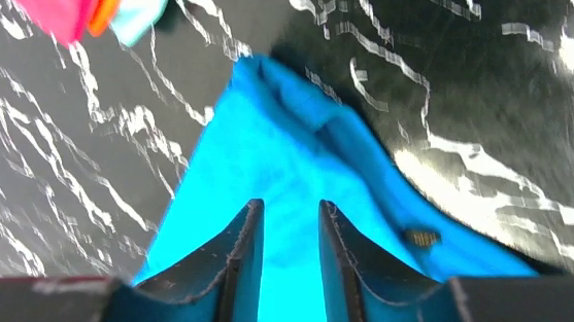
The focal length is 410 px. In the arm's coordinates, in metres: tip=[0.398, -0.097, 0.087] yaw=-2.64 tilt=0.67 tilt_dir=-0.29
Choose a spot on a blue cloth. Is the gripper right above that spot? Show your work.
Blue cloth: at (271, 152)
Spot straight below the gripper: (358, 146)
Error right in the image ≈ -0.046 m
Error up in the image ≈ -0.009 m
Image right, in the arm's axes = (cos(yaw), sin(yaw)) = (cos(-2.64), sin(-2.64)) = (-0.877, -0.481)
Image up, in the arm's axes = (-sin(yaw), cos(yaw)) = (0.481, -0.877)
Move = error right × image right + error up × image up = -0.046 × (-0.877, -0.481) + (-0.009) × (0.481, -0.877) = (0.036, 0.030) m
New position = tip + move = (0.398, -0.097) + (0.036, 0.030) = (0.434, -0.067) m
Distance to move = √(0.036² + 0.030²) = 0.047 m
Lined up (within 0.02 m)? 0.047 ≥ 0.02, so no
